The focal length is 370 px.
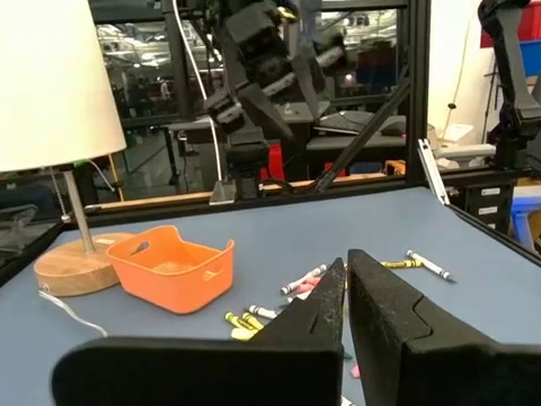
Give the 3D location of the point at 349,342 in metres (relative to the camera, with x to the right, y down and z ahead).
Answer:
(0.077, 0.134, 0.344)

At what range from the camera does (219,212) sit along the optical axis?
29.53 inches

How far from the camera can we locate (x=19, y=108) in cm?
42.4

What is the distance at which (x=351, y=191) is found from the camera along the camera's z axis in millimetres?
768

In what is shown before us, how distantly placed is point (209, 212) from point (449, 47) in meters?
2.800

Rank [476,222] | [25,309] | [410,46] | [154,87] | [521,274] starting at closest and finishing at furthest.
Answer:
[521,274] → [25,309] → [476,222] → [410,46] → [154,87]

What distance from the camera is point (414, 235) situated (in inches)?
21.90

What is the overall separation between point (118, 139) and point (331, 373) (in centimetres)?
51.3

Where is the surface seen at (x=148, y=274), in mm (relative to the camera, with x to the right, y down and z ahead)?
(-135, 80, 418)

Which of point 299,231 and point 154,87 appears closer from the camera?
point 299,231

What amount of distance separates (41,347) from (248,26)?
0.402 m

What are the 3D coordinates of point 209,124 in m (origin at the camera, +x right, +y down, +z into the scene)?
(-0.186, -0.240, 1.144)

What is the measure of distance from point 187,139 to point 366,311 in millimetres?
1168

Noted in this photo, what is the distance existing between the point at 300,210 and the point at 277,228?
9.3 centimetres

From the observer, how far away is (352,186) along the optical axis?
796 millimetres

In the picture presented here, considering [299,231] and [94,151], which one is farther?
[299,231]

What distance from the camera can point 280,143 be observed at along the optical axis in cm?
114.1

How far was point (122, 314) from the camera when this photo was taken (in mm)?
440

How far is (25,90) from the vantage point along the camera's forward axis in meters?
0.422

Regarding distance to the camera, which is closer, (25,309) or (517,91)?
(25,309)

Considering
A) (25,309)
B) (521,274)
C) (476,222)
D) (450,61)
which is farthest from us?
(450,61)

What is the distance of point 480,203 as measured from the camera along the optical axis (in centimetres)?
77.8

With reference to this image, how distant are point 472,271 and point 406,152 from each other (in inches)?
15.06
